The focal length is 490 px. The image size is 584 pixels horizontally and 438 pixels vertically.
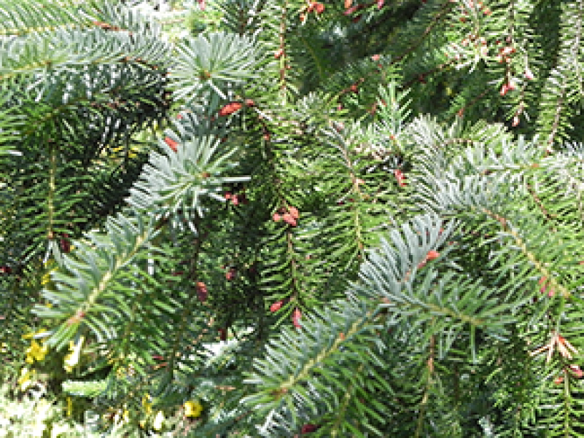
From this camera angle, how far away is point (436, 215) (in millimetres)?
428

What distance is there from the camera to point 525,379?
49cm

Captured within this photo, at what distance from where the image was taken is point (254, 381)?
13.4 inches

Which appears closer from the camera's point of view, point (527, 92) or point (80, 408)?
point (527, 92)

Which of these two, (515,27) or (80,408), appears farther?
(80,408)

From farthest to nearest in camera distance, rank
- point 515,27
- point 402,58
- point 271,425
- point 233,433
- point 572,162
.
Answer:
point 233,433
point 402,58
point 515,27
point 572,162
point 271,425

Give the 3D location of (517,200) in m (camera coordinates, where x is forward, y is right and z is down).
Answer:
(0.45, 0.21, -0.02)

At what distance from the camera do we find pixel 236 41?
440mm

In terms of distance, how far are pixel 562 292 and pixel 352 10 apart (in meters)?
0.56

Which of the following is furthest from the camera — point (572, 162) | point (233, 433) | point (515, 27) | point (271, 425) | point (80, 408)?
point (80, 408)

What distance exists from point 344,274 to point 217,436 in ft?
2.74

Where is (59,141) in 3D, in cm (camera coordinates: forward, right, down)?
(51, -24, -8)

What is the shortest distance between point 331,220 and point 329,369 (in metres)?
0.18

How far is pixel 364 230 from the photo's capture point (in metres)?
0.50

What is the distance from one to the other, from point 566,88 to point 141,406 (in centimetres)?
86

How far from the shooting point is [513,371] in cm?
53

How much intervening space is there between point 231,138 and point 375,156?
17 cm

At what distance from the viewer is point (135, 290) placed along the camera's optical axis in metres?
0.38

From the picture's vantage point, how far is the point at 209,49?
1.38 ft

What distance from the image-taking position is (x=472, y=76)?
1070mm

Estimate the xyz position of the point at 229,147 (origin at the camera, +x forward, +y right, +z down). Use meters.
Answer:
(0.48, -0.06, -0.07)

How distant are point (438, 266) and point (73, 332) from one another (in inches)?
11.3

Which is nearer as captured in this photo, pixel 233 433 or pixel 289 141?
pixel 289 141
